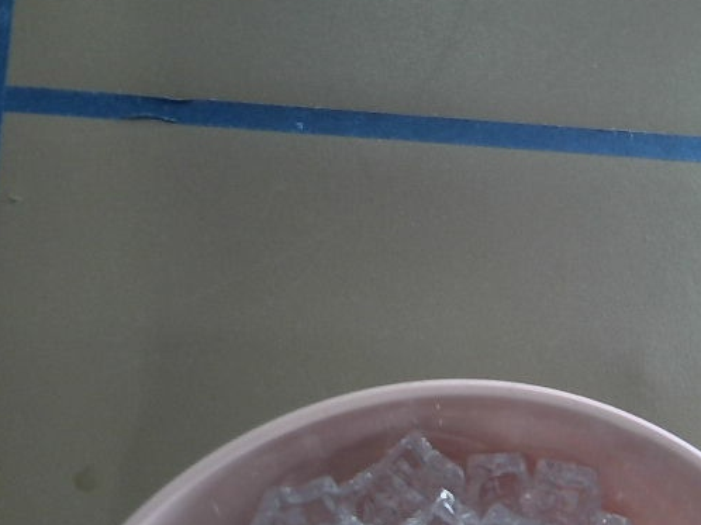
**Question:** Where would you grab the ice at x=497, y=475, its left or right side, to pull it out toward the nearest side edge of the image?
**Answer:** Right

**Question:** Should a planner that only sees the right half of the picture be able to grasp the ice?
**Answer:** Yes

